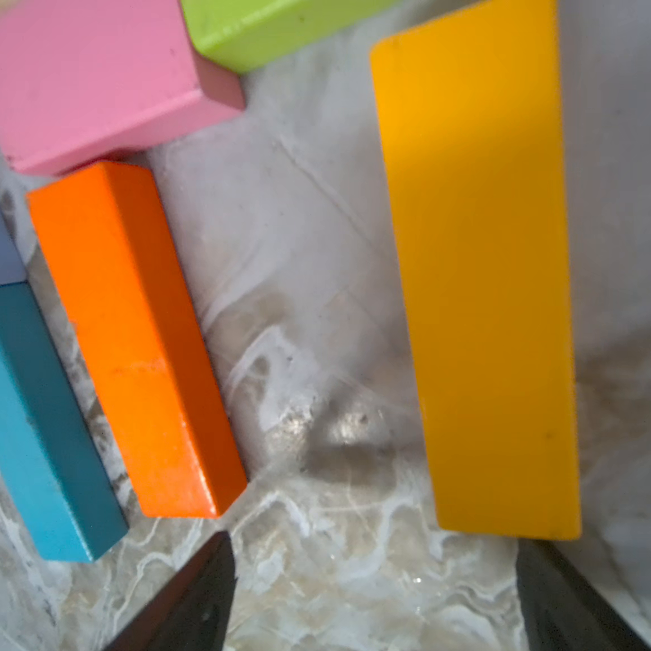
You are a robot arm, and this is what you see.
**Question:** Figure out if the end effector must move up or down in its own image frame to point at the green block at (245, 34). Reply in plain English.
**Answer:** In the wrist camera image, pointing straight at the green block at (245, 34) requires the gripper to move up.

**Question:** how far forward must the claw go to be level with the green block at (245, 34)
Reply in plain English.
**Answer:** In the gripper's forward direction, the gap from the tips to the green block at (245, 34) measures 2.5 cm.

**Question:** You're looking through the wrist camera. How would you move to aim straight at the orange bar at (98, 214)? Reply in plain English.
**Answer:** The gripper is lined up with the orange bar at (98, 214) once it moves 6.8 cm left and 7.2 cm up.

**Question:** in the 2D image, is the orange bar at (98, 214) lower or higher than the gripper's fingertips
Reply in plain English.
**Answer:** The orange bar at (98, 214) is higher in the 2D image.

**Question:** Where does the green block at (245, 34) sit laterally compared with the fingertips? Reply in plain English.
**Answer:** The left/right displacement of the green block at (245, 34) relative to the tool tip is 2.6 cm left.

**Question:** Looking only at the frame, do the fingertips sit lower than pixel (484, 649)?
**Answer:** No.

